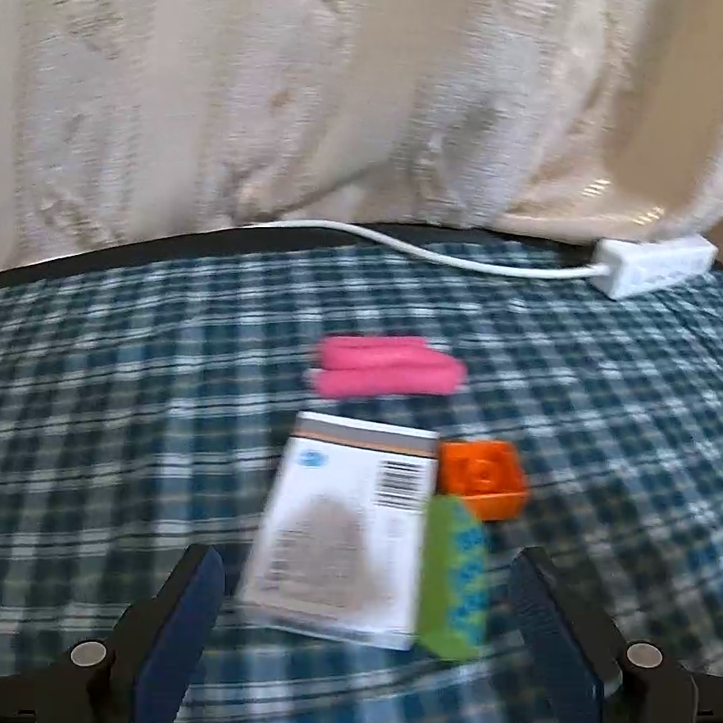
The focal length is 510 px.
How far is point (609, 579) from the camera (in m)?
0.20
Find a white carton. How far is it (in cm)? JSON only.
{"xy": [342, 536], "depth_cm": 18.9}
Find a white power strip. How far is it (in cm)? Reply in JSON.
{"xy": [657, 266], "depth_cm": 38.3}
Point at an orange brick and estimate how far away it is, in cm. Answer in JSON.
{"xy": [483, 479], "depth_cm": 21.5}
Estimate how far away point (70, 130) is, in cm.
30.1
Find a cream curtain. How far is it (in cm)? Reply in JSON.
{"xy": [280, 69], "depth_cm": 30.9}
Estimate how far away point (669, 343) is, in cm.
34.3
